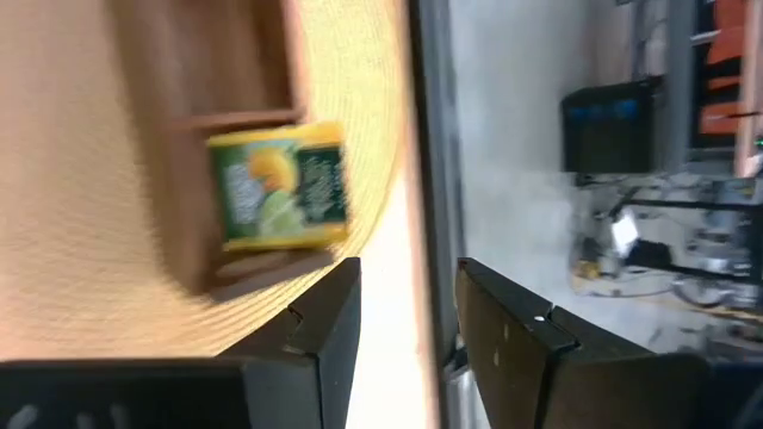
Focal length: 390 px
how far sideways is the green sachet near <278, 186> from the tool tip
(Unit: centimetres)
In the left-right direction, the green sachet near <278, 186> is displaced from the claw by 6.2 centimetres left.
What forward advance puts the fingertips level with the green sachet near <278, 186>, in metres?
Ignoring sideways offset, the green sachet near <278, 186> is ahead of the fingertips along the gripper's pointing direction by 0.094 metres.
